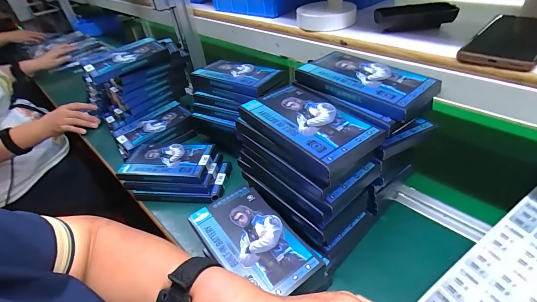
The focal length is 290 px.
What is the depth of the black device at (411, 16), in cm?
44.4
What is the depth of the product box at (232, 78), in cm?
57.4
